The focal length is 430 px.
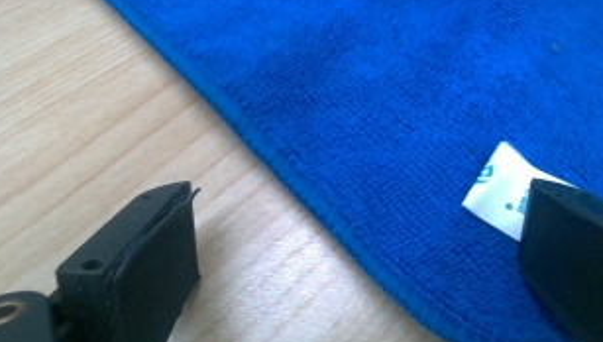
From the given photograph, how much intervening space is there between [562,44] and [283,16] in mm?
82

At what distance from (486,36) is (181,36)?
3.61 inches

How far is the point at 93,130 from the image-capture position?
12.4 centimetres

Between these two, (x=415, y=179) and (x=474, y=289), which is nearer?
(x=474, y=289)

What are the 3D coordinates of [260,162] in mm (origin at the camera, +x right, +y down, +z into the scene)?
(-11, -2, 117)

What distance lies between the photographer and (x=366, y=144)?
0.115m

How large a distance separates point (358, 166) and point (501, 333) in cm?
5.2

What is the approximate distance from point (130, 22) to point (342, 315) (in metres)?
0.113

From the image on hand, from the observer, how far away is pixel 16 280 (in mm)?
106

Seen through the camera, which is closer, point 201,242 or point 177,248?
point 177,248

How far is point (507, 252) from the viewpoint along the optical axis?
90 mm

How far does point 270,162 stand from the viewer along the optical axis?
11.6 cm

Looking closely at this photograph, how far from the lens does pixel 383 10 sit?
0.420 ft

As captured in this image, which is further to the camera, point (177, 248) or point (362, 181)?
point (362, 181)

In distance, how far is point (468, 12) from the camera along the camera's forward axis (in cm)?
12.6

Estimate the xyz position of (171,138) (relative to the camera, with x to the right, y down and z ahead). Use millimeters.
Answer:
(-37, -9, 122)

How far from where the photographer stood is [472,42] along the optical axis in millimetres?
119

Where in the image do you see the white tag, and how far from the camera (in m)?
[499,185], 0.098 m
